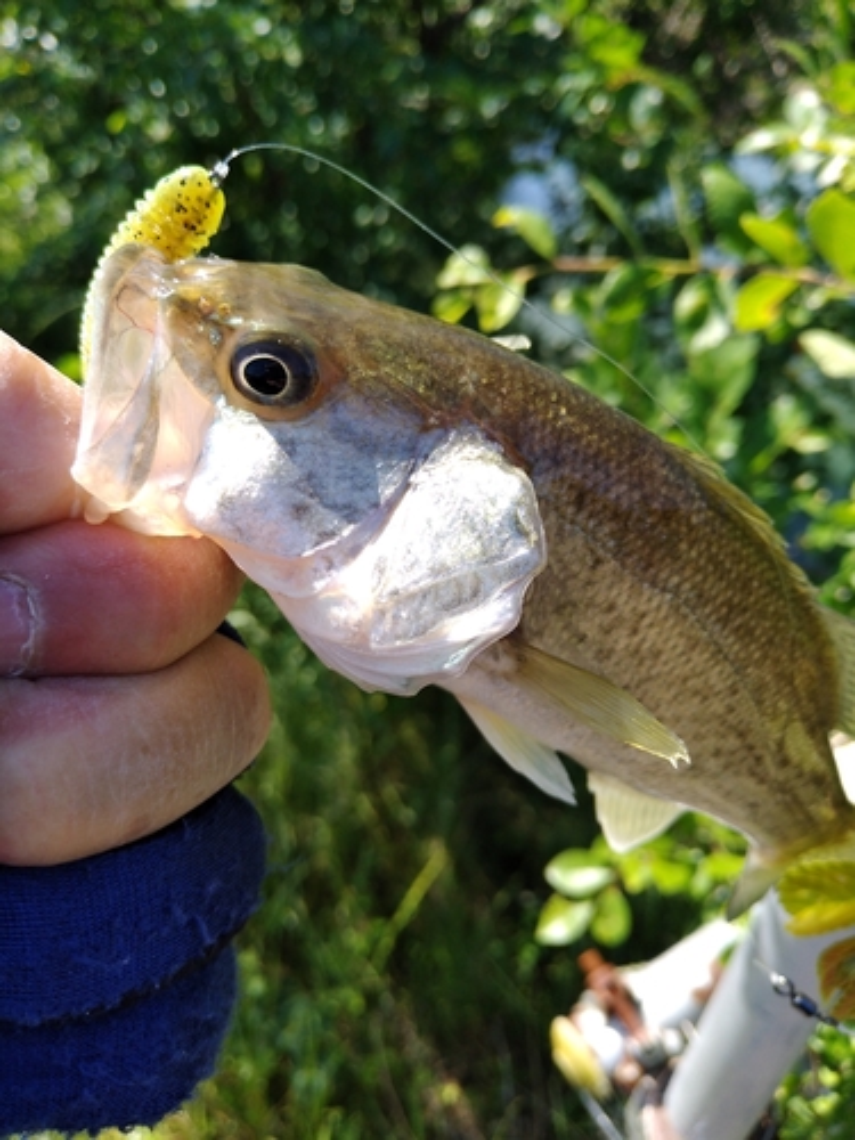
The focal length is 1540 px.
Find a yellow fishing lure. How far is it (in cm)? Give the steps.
Position in the image: (165, 226)
Endpoints: (80, 356), (222, 165)
Span in pixels = sqrt((222 - 80)^2 + (356 - 165)^2) = 238 px
True span ≈ 2.9 cm
Depth = focal length * true span / span in pixels = 1540 * 2.9 / 238 = 18.8 cm
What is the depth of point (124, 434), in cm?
17.6
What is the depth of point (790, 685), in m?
0.22
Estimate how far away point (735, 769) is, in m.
0.22
